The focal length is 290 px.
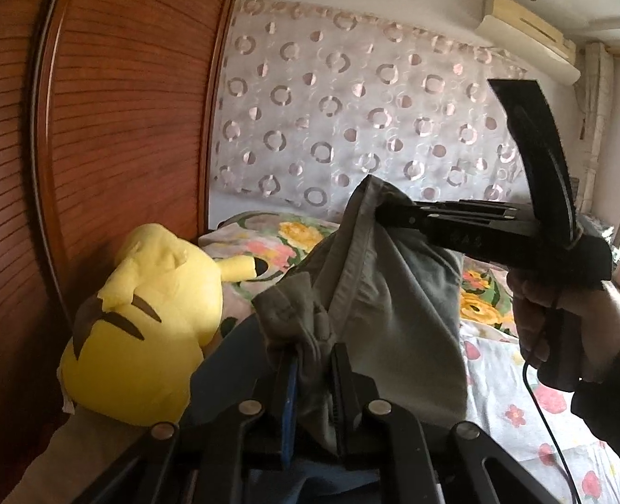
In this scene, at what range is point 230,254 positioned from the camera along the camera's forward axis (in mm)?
862

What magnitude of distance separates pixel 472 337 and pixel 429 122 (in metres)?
1.717

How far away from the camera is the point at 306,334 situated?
11.0 cm

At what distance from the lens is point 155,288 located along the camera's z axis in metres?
0.411

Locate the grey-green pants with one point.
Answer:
[379, 305]

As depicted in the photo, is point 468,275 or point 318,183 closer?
point 468,275

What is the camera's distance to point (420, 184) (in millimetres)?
1841

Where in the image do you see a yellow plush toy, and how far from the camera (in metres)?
(151, 322), 0.362 metres

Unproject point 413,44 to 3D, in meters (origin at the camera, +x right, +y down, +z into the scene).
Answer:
(0.647, -1.370, 1.407)

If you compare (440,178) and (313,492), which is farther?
(440,178)

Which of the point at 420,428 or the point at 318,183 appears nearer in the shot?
the point at 420,428

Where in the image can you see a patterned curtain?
[365, 107]

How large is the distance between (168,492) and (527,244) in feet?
0.570

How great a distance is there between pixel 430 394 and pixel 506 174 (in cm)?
212.7

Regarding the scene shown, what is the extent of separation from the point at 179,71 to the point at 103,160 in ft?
1.205

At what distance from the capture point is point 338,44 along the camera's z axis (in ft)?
4.828

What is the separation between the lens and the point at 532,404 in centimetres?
23.3

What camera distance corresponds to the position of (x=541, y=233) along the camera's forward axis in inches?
4.42

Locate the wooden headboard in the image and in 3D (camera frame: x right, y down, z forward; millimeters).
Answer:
(123, 122), at (-411, -297, 489)

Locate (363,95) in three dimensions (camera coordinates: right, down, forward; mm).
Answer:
(334, -1010, 1616)

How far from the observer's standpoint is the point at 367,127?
1.710m
